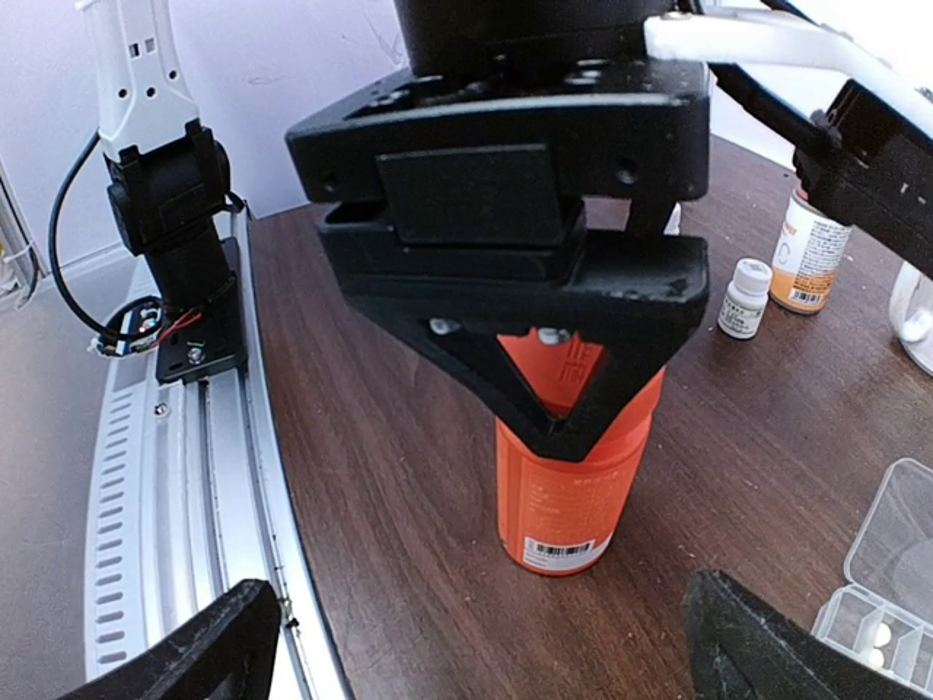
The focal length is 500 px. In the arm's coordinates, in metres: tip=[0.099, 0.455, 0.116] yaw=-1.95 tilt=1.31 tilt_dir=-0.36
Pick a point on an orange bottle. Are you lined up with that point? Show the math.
Orange bottle: pixel (559, 506)
Spot straight below the gripper: (498, 699)
Offset right in the image ≈ 0.024 m
Offset up in the image ≈ 0.053 m
Image right, in the arm's axes = (cos(yaw), sin(yaw)) = (cos(-1.95), sin(-1.95)) = (-0.370, -0.929)
Image up, in the arm's axes = (-sin(yaw), cos(yaw)) = (0.929, -0.370)
Move = offset right × image right + offset up × image up = 0.024 × (-0.370, -0.929) + 0.053 × (0.929, -0.370) = (0.040, -0.042) m
Target = tip + move = (0.099, 0.455) + (0.040, -0.042) = (0.139, 0.413) m
Distance to move = √(0.040² + (-0.042)²) = 0.058 m
Lined up (within 0.02 m)? 0.058 ≥ 0.02, so no
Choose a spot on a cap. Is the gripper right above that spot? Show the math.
Cap: pixel (752, 273)
Spot straight below the gripper: (498, 699)
Offset right in the image ≈ 0.176 m
Offset up in the image ≈ 0.214 m
Image right, in the arm's axes = (cos(yaw), sin(yaw)) = (cos(-1.95), sin(-1.95)) = (-0.370, -0.929)
Image up, in the arm's axes = (-sin(yaw), cos(yaw)) = (0.929, -0.370)
Move = offset right × image right + offset up × image up = 0.176 × (-0.370, -0.929) + 0.214 × (0.929, -0.370) = (0.134, -0.243) m
Target = tip + move = (0.099, 0.455) + (0.134, -0.243) = (0.233, 0.212) m
Distance to move = √(0.134² + (-0.243)²) = 0.277 m
Lined up (within 0.02 m)? 0.277 ≥ 0.02, so no
